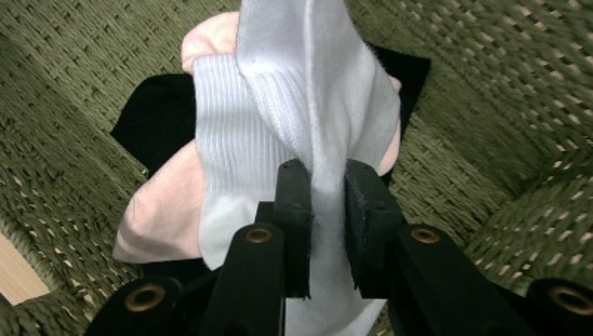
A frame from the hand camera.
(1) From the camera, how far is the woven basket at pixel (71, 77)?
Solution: ~232 millimeters
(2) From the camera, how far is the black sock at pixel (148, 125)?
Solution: ~217 millimeters
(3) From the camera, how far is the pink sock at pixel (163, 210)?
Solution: ~190 millimeters
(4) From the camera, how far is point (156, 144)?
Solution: ~215 millimeters
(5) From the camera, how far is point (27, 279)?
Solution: ~231 millimeters
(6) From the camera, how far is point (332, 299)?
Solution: ~109 millimeters
